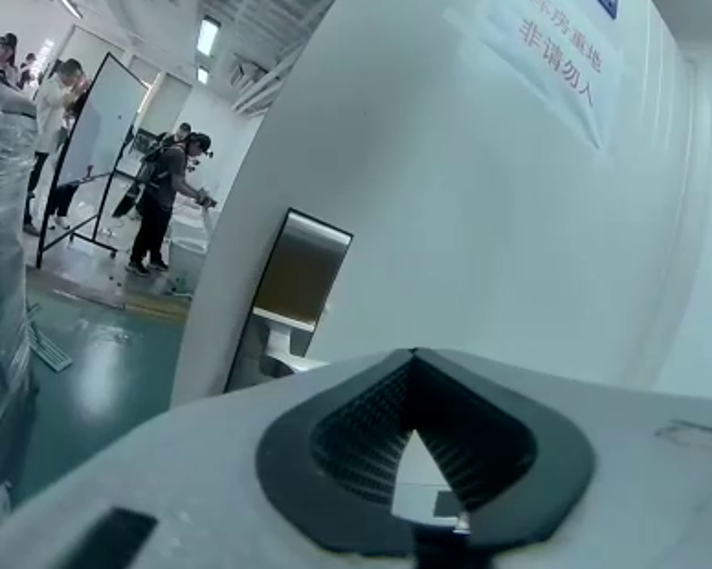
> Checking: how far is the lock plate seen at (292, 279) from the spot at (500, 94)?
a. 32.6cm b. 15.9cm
a. 32.6cm
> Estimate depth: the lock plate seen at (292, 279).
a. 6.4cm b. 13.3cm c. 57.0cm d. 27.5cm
d. 27.5cm
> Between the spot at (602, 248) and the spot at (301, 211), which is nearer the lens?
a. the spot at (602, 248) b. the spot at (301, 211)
b. the spot at (301, 211)
